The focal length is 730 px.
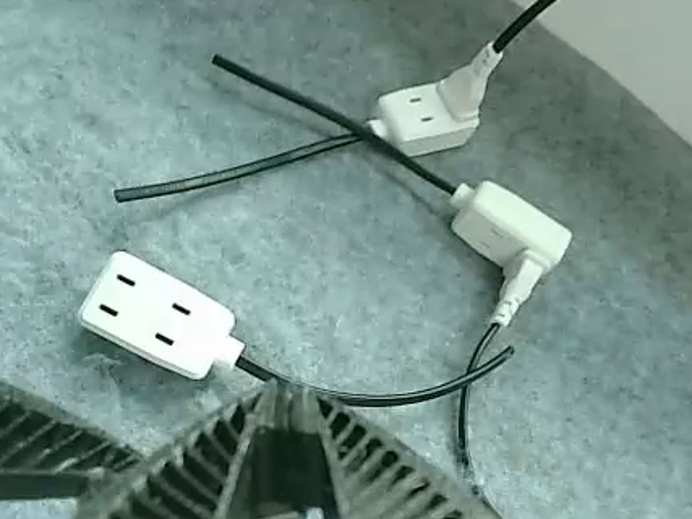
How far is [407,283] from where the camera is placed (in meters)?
0.328

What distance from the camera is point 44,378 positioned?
0.840 feet

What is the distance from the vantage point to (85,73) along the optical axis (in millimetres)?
321

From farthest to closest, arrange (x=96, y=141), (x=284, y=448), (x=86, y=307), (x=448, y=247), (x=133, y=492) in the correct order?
(x=448, y=247), (x=96, y=141), (x=86, y=307), (x=284, y=448), (x=133, y=492)

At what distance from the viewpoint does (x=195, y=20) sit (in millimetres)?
358

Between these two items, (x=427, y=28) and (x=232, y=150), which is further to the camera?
(x=427, y=28)

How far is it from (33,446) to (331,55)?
29.6 centimetres

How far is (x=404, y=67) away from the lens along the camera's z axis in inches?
15.48

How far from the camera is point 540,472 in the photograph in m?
0.306

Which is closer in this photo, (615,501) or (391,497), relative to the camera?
(391,497)

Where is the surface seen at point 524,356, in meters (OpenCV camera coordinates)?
(0.081, 0.044, 0.331)

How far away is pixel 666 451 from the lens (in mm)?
333

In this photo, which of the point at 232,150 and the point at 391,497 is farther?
the point at 232,150

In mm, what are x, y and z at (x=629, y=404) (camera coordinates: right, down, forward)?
(131, 67, 339)

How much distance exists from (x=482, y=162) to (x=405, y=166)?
0.054 meters

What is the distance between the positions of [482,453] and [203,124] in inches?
7.39

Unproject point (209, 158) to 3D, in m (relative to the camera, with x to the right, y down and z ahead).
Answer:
(-0.060, -0.045, 0.323)

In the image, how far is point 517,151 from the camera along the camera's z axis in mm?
393

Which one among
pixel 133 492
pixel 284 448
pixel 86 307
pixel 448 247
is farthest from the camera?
pixel 448 247

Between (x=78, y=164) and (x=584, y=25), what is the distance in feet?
0.997

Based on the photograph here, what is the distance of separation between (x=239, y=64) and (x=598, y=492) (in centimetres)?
24.9

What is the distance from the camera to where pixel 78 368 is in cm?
26.2

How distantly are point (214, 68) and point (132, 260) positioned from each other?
0.127 m
